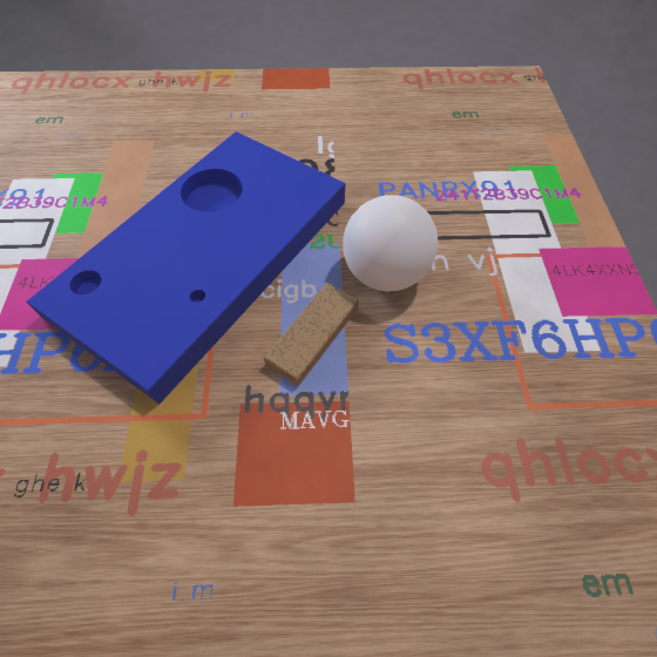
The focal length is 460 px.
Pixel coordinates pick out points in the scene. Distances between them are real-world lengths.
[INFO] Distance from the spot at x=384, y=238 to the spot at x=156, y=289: 135 mm
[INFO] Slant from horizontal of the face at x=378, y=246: 49 deg
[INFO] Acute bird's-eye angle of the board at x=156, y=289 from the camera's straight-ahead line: 33 deg
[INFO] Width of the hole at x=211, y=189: 42 mm
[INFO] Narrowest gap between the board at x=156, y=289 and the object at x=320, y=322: 33 mm
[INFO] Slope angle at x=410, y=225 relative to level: 25 deg
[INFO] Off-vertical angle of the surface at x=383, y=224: 66 deg
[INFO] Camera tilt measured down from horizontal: 59 deg
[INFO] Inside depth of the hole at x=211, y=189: 12 mm
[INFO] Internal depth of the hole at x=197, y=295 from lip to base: 7 mm
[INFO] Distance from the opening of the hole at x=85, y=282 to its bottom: 9 mm
